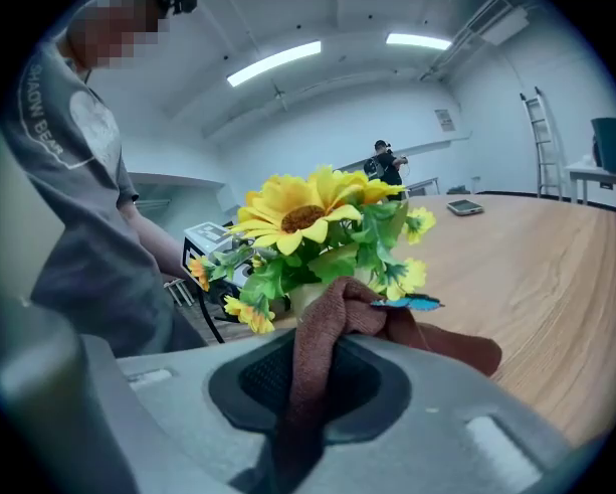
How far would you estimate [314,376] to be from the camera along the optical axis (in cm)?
8.2

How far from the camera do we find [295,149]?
2725 millimetres

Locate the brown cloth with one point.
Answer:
(323, 337)

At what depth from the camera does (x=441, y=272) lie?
0.557 ft

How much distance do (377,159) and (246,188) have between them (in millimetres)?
2621

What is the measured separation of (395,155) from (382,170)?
77.7 centimetres

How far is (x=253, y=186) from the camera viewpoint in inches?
118.41

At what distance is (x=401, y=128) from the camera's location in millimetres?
2337

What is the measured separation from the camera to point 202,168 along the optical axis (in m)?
2.269

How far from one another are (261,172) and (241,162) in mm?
528

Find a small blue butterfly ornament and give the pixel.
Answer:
[408,305]

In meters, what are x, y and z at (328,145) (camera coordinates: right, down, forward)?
(0.374, -1.988, 2.640)

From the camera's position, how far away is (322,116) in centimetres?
247.5

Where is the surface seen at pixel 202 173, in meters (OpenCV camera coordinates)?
(-1.861, -1.295, 2.244)

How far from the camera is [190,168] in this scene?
1.992 metres

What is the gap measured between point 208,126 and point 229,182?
4.221 feet
